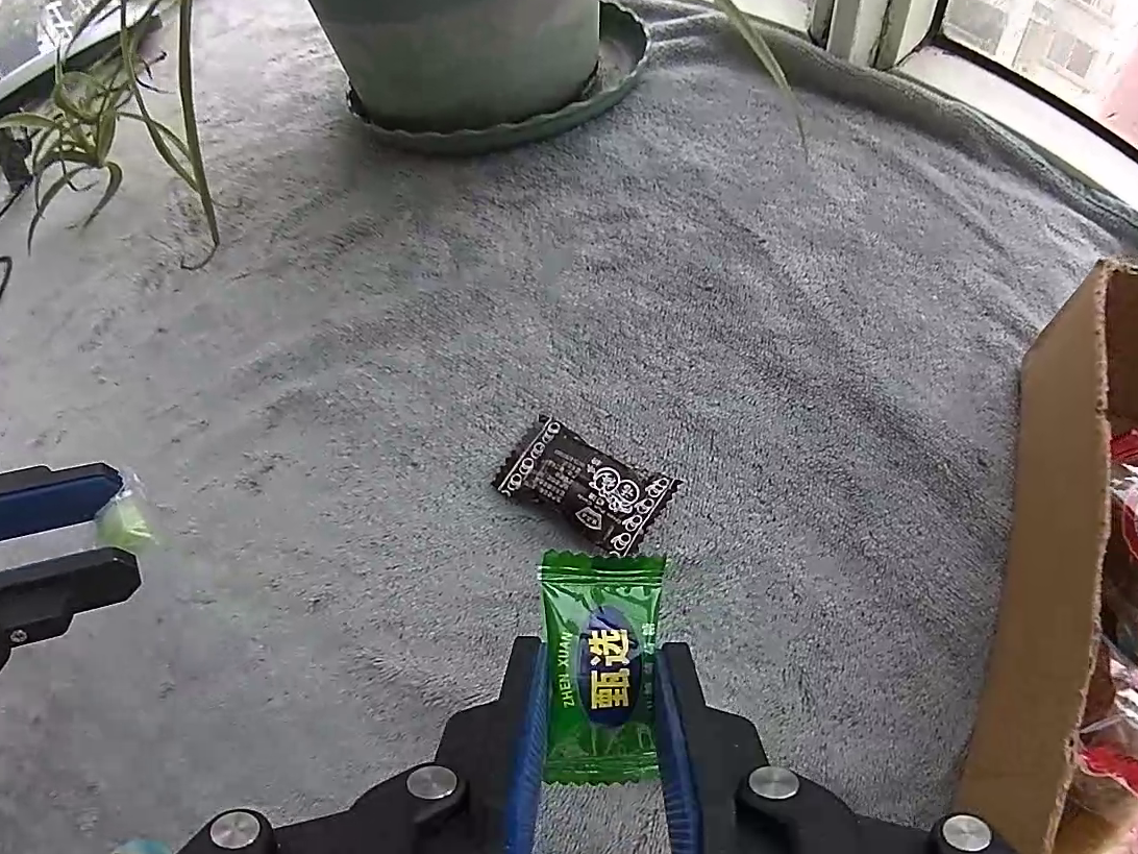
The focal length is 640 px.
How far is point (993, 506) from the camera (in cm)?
17.9
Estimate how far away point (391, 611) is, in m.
0.18
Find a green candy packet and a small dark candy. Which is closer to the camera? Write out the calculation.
Green candy packet: at (597, 598), depth ≈ 12.4 cm
Small dark candy: at (609, 499), depth ≈ 18.2 cm
Compare the depths: 12.4 < 18.2
Closer to the camera: green candy packet
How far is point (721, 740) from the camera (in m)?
0.09
